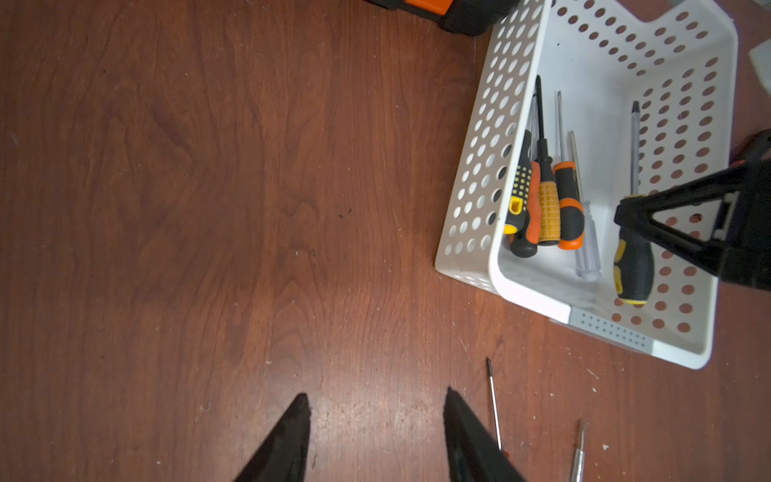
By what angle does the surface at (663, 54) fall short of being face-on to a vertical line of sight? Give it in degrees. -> 88
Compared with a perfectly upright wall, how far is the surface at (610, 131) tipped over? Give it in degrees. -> 89
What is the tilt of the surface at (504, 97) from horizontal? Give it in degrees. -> 87
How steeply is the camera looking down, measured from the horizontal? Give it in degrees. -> 71
